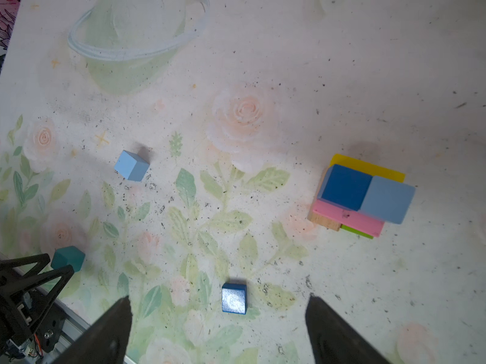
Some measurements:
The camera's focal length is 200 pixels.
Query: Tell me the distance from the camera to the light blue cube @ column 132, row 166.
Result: It's roughly 11.3 in from the lens.
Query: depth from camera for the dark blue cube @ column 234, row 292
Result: Roughly 10.0 in from the viewpoint.
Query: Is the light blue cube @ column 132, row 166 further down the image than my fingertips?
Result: No.
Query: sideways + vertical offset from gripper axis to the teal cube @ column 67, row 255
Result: The in-plane displacement from the gripper axis to the teal cube @ column 67, row 255 amounts to 9.4 in to the left and 5.6 in down.
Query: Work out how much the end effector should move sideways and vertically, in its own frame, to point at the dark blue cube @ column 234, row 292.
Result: Shift 0.8 in to the right and 5.1 in down.
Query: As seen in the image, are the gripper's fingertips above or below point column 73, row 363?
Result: The gripper's fingertips appear above point column 73, row 363 in the image.
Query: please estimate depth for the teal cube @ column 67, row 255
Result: I'd estimate 12.8 in.
